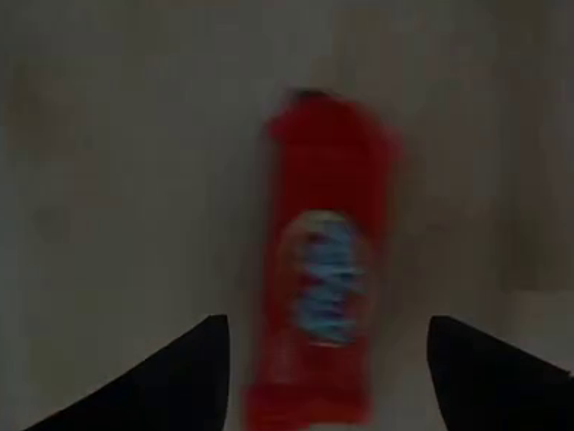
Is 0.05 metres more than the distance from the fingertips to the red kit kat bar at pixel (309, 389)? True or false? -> True
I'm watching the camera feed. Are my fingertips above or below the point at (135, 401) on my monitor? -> Above
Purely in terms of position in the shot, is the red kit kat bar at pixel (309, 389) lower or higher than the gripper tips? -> Lower
